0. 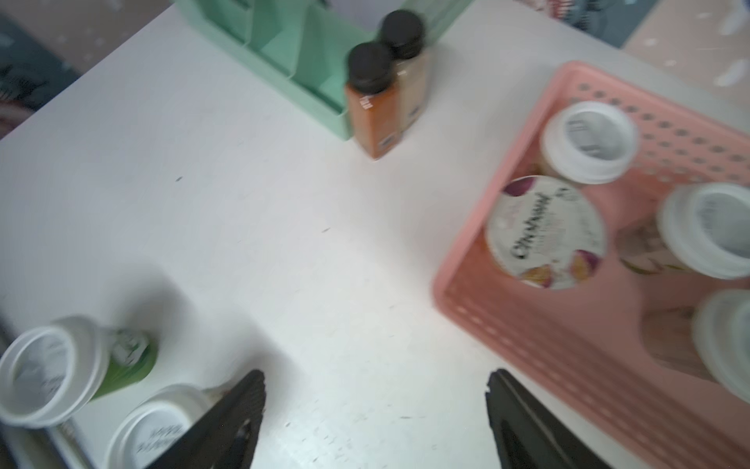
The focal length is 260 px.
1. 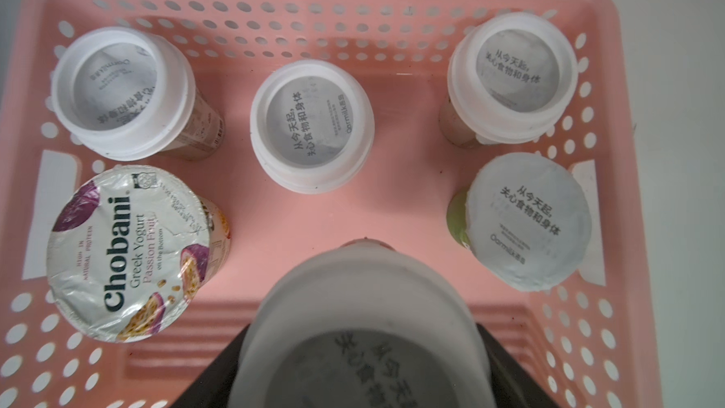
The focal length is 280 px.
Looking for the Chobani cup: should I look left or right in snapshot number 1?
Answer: left
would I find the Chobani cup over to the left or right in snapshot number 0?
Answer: right
